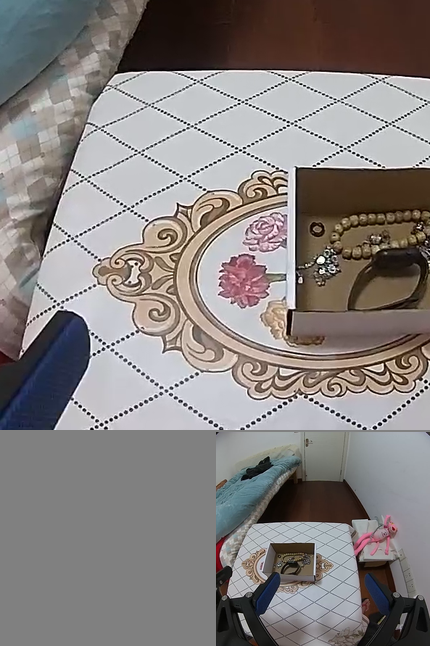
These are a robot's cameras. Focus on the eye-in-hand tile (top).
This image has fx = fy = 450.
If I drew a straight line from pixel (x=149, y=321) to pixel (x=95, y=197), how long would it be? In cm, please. approx. 13.9cm
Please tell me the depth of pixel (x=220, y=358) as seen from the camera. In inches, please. approx. 13.4in
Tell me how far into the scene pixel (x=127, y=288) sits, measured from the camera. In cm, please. approx. 37.9cm
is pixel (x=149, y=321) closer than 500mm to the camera yes
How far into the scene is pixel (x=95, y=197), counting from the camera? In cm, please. approx. 42.8cm
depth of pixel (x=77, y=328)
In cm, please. approx. 10.8cm
